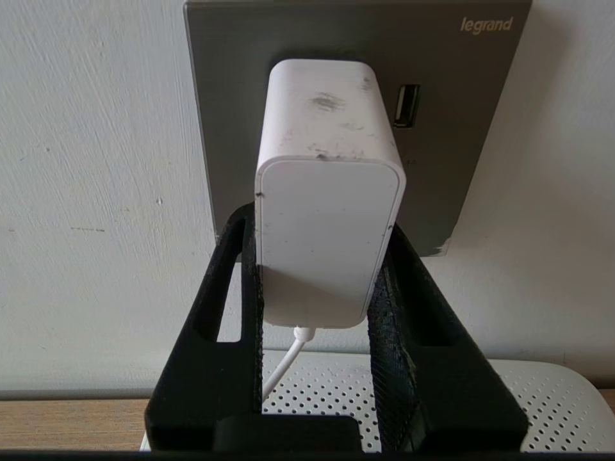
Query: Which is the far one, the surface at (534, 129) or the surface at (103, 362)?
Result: surface at (103, 362)
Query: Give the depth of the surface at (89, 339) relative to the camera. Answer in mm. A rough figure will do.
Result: 213
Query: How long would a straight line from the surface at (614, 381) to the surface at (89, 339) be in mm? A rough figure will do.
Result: 303
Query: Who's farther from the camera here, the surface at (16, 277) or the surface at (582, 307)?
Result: surface at (582, 307)
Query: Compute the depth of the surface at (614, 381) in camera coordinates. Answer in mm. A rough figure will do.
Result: 257
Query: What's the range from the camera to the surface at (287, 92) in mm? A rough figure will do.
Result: 105
